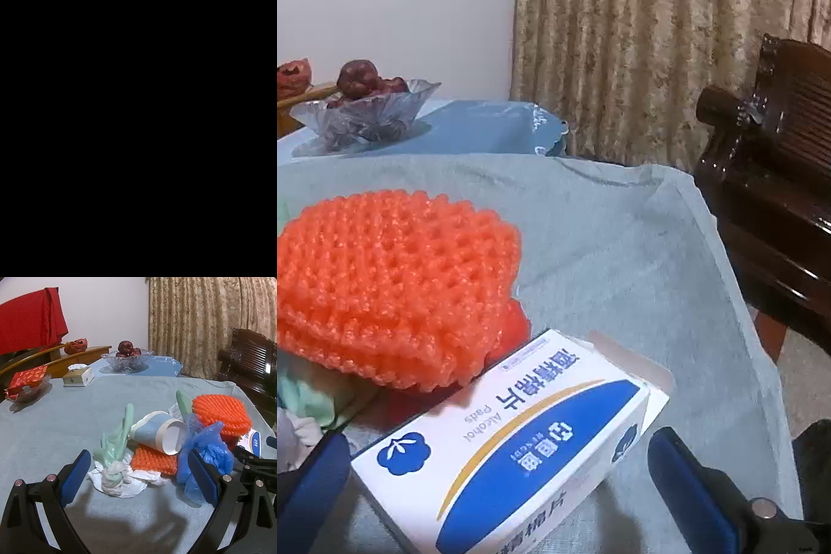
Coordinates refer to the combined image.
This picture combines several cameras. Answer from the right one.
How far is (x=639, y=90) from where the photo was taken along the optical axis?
188.3cm

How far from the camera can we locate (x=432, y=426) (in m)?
0.111

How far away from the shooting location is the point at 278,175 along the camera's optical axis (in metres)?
0.409

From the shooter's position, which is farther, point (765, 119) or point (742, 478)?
point (765, 119)

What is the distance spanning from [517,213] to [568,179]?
83 mm

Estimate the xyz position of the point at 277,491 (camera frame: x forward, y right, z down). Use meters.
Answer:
(0.057, -0.063, 0.048)

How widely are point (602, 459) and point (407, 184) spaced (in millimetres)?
320

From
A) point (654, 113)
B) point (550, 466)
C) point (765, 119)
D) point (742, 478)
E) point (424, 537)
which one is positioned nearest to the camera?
point (424, 537)

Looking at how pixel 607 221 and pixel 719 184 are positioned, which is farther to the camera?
pixel 719 184

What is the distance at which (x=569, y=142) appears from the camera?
7.420 ft

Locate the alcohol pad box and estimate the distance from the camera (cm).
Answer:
(511, 452), 10.8 cm

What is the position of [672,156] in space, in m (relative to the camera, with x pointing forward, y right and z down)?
(1.955, 0.679, -0.685)

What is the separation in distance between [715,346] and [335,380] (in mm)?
185

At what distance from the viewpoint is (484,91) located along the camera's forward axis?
2179mm

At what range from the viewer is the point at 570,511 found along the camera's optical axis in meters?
0.119

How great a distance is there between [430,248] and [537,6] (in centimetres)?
252.6

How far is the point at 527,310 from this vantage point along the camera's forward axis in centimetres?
21.7

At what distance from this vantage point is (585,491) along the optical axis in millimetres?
122
